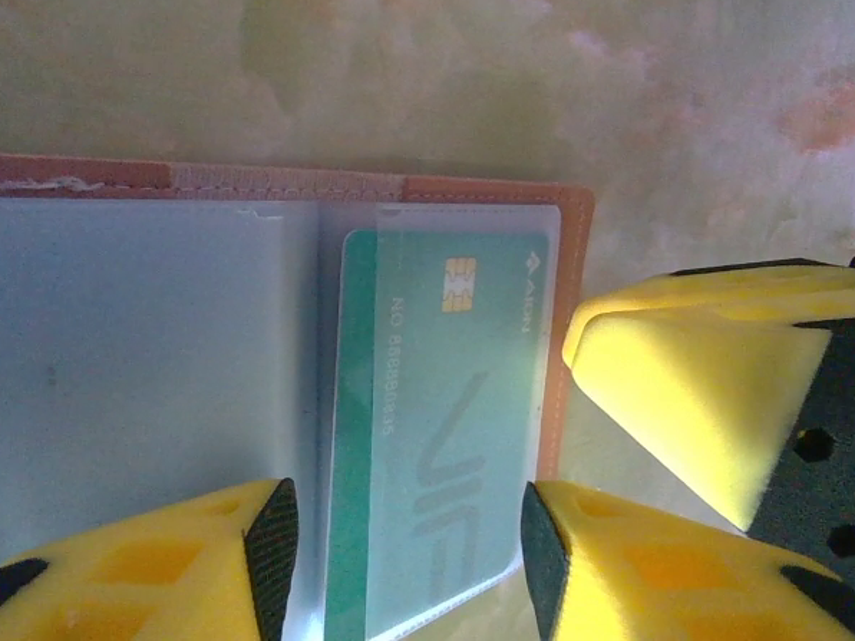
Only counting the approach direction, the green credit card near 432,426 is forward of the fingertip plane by 2 cm.
